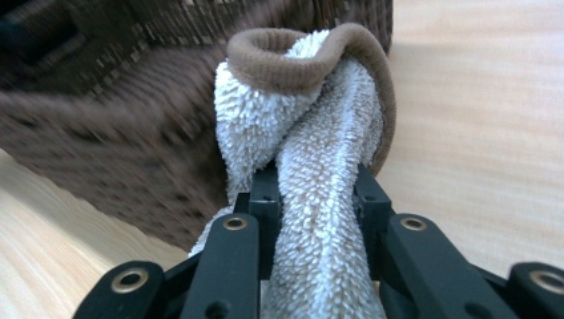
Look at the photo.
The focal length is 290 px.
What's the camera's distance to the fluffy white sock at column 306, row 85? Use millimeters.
It's about 83 mm away.

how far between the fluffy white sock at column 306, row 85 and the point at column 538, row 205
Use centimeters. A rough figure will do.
It comes to 15 cm.

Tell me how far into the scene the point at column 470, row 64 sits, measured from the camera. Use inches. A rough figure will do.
Somewhere near 9 in.

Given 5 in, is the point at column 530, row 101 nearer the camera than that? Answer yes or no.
No

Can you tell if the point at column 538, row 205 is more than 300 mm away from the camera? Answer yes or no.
No

